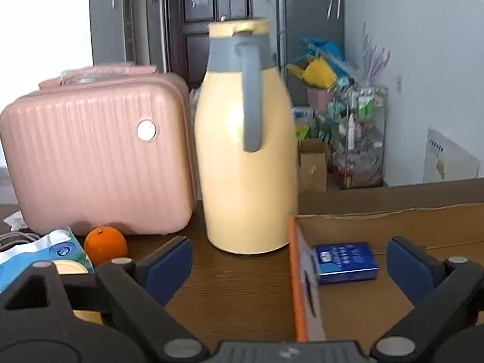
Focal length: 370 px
### If this photo were rotated 180 degrees, would the pink case seen at [98, 157] end up right of centre?
yes

### A list of the two items meant to run from right to left was accidentally written left to right. Which item heads that mistaken list, the orange seen at [106, 245] or the yellow thermos jug?
the orange

### If the photo is trimmed a little at a time from the top, which of the yellow thermos jug or the blue tissue pack gets cut off first?
the yellow thermos jug

### Which has fewer pixel columns between it and the image's left edge: the yellow thermos jug or the blue tissue pack?
the yellow thermos jug

### Looking from the camera, should the label 'the blue tissue pack is on the right of the orange seen at [106, 245]' be rejected?
no

